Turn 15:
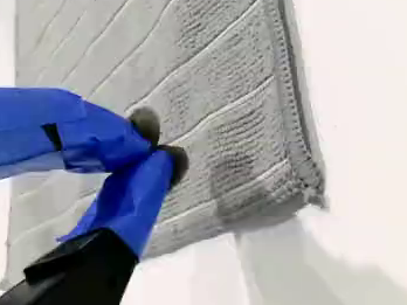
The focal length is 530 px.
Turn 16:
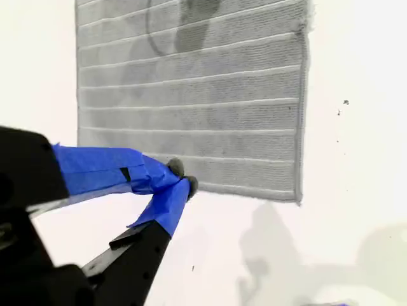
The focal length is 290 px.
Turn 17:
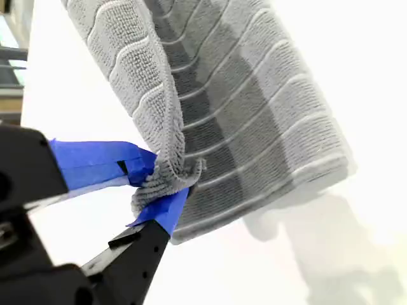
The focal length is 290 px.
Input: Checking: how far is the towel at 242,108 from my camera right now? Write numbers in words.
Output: Eighteen centimetres.
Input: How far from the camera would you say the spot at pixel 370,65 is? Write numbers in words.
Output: Fifteen centimetres.
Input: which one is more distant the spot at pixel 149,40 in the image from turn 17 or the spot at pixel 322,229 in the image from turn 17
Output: The spot at pixel 322,229 in the image from turn 17.
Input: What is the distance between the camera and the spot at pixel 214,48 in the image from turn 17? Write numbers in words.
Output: Nineteen centimetres.
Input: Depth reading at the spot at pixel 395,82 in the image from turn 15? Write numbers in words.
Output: Eleven centimetres.
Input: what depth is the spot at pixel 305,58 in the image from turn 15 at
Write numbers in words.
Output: Thirteen centimetres.
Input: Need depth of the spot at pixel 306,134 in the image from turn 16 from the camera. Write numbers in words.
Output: Twenty-two centimetres.
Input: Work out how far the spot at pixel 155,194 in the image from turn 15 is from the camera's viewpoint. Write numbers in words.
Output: Twelve centimetres.
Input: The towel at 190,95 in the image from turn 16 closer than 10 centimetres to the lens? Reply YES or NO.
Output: NO.
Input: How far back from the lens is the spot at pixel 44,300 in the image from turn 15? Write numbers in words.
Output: Eight centimetres.
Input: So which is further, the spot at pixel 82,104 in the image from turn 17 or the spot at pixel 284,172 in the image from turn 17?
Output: The spot at pixel 82,104 in the image from turn 17.
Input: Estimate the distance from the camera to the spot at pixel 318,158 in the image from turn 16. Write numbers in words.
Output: Twenty-two centimetres.
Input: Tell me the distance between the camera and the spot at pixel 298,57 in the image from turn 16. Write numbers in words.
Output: Twenty-two centimetres.
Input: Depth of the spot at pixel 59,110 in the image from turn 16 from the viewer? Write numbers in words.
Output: Forty centimetres.
